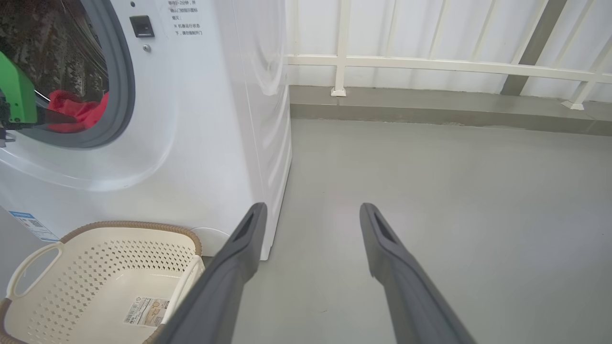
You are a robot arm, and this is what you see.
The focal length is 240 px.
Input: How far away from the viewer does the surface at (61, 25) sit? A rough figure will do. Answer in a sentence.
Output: It's roughly 538 mm from the lens.
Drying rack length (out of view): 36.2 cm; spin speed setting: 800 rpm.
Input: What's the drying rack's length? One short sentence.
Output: The drying rack is 36.2 cm long.
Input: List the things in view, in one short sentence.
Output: There is a washing machine, red fabric, a green and black object, a cream basket, a white railing, a grey floor and two dark gripper fingers.
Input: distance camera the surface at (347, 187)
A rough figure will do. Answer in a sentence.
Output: Its depth is about 752 mm.
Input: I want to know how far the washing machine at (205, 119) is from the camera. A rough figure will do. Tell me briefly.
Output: About 303 mm.
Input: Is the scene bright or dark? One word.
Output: Bright
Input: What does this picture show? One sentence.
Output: A gripper's two dark fingers point over a grey floor, with a white front-loading washing machine and a cream basket on the left and a white railing at the back.
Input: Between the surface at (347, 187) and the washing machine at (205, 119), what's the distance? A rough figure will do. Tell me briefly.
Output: Around 528 mm.
